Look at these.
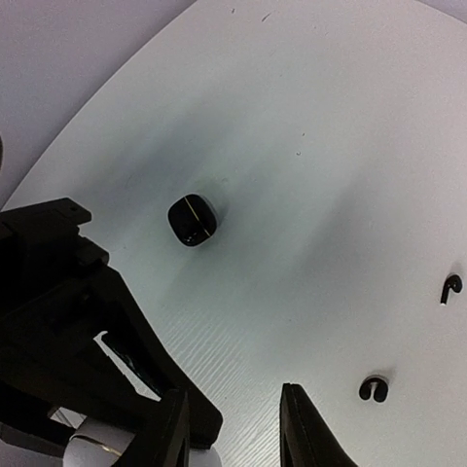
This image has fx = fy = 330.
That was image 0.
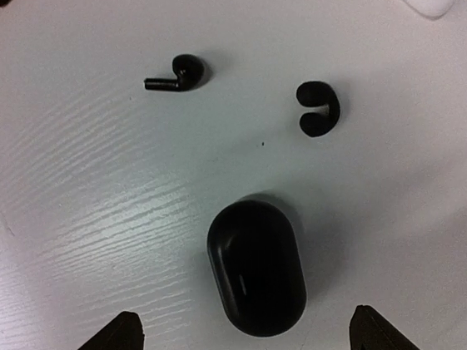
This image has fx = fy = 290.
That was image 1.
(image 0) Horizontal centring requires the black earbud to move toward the left.
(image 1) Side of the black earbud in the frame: right.
